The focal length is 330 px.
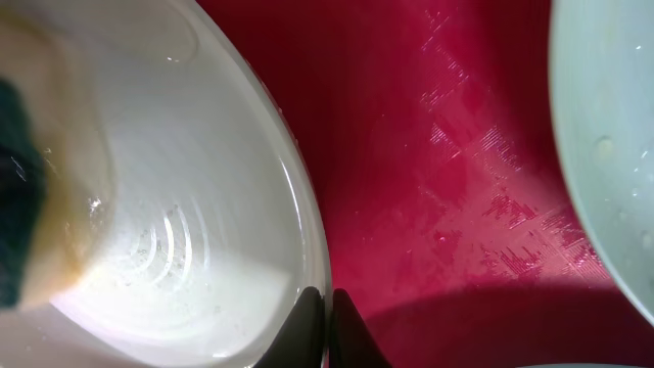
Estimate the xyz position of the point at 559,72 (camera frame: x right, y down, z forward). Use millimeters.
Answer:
(48, -22, 66)

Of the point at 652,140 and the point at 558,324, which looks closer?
the point at 652,140

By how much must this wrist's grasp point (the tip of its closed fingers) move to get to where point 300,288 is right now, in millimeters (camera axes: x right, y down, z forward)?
(-8, 1, 17)

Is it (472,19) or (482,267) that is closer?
(472,19)

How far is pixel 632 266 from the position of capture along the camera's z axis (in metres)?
0.070

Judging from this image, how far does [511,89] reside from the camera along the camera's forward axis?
0.252ft

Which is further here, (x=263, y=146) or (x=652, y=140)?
(x=263, y=146)

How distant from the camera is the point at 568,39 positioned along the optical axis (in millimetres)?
65

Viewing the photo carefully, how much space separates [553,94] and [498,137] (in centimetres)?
1.6

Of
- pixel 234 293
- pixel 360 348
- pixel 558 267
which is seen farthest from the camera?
pixel 234 293

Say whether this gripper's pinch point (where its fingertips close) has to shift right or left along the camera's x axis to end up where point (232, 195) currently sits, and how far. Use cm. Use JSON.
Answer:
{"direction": "left", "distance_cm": 2.9}

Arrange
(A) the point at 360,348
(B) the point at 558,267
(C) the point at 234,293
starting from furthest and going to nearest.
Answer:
1. (C) the point at 234,293
2. (B) the point at 558,267
3. (A) the point at 360,348

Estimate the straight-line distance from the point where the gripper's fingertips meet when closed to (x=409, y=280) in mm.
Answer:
28

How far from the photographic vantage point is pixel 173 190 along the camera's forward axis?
111mm

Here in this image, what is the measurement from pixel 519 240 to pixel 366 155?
0.047m

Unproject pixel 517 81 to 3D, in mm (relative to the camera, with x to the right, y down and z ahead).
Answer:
(45, -23, 76)

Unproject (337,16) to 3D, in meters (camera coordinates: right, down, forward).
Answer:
(0.003, -0.040, 0.081)

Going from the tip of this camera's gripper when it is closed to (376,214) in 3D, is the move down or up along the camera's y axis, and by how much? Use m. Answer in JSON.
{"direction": "up", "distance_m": 0.026}

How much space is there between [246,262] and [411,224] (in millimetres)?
56

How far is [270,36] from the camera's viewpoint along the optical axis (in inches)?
3.40

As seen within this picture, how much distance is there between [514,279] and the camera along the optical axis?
0.094 m

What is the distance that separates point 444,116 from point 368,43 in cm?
2.6

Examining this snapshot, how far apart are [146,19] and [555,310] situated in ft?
0.461

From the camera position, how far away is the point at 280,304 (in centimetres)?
11.7

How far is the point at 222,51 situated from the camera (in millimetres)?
90

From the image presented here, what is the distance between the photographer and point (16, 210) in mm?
118
